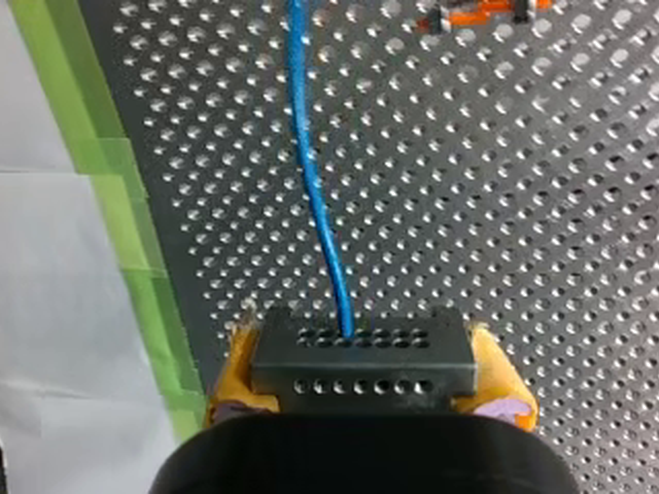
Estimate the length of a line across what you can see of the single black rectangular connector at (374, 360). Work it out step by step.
Real size ≈ 4.1 cm
Edge pixels: (252, 359), (474, 362)
Apparent size = √((474 - 252)² + (362 - 359)²) = 222 px
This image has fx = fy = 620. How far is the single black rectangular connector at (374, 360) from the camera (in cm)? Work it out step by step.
Distance = focal length × real size / apparent size = 620 × 4.1 / 222 = 11.5 cm
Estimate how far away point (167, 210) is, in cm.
45.3
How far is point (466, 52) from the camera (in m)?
0.348
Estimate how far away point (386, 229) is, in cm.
42.3
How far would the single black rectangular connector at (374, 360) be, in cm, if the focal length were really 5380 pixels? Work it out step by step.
Distance = focal length × real size / apparent size = 5380 × 4.1 / 222 = 99.4 cm
